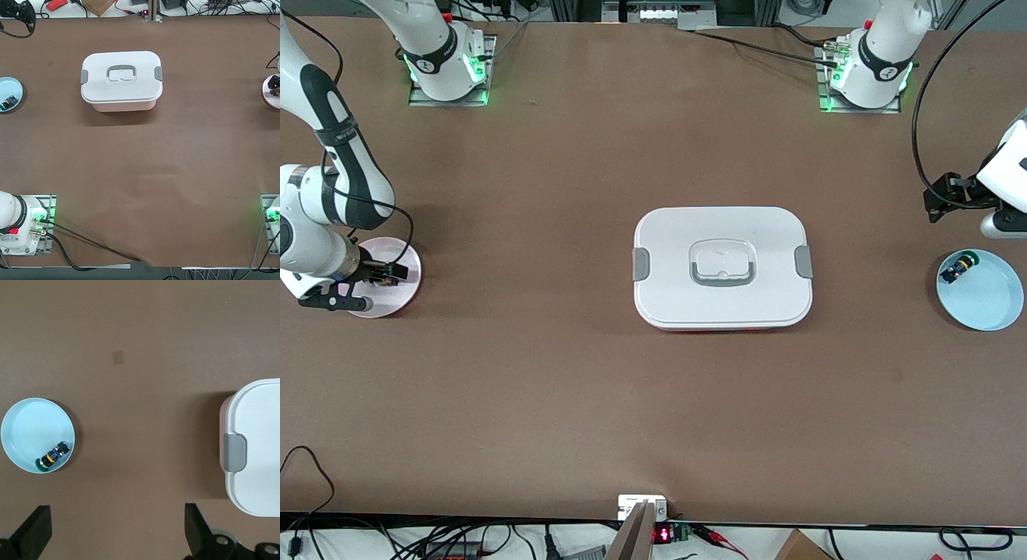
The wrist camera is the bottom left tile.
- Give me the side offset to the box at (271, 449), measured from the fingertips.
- My estimate is 24cm to the right.
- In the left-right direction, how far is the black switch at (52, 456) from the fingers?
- Should be 18cm to the left.
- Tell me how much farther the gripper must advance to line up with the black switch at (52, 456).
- 36cm more.
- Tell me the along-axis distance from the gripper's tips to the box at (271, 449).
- 21cm forward.
